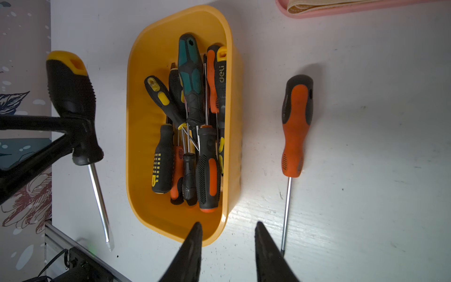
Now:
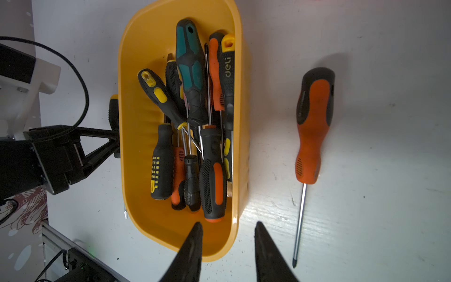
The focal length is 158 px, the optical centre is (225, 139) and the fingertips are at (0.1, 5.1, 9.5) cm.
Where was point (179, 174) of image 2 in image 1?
[178, 170]
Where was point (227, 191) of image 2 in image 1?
[221, 184]
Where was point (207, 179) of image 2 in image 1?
[203, 172]
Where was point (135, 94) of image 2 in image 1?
[142, 98]
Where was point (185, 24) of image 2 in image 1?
[186, 37]
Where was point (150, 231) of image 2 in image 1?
[150, 221]
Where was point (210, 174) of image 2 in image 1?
[205, 168]
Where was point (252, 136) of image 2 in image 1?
[244, 136]
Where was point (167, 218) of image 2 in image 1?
[166, 212]
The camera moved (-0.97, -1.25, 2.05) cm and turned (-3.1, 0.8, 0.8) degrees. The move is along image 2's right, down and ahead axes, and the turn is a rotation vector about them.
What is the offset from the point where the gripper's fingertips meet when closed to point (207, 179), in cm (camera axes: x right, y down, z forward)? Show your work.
Match in image 1: (203, 172)
Lens distortion: small
Without the rotation = (203, 172) rotated by (3.1, -0.8, -0.8) degrees = (201, 164)
Shift in y = 164 - 179 = -15 px
Pixels from centre = 164 - 139 = 25 px
Depth = (focal length * move down - pixels from centre * move ahead) / shift = (158 * (-1.25) - 25 * 2.05) / (-15) = (-197.5 - 51.25) / (-15) = -248.75 / (-15) = 16.6 cm
Right of the camera: about -1.8 cm
Down from the camera: about 3.9 cm
Offset = (right, down, depth) - fingertips = (-1.8, 3.9, 16.6) - (0.1, 5.1, 9.5) = (-1.9, -1.2, 7.1) cm
Between the fingers? no
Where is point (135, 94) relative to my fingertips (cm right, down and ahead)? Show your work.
Match in image 1: (142, 98)
Lens distortion: small
Without the rotation = (142, 98) rotated by (3.1, -0.8, -0.8) degrees = (137, 90)
Shift in y = 90 - 94 = -4 px, too small to triangulate
Depth by eye: about 21.0 cm
Right of the camera: about -11.9 cm
Down from the camera: about -5.7 cm
Offset = (right, down, depth) - fingertips = (-11.9, -5.7, 21.0) - (0.1, 5.1, 9.5) = (-12.0, -10.8, 11.5) cm
Between the fingers? no
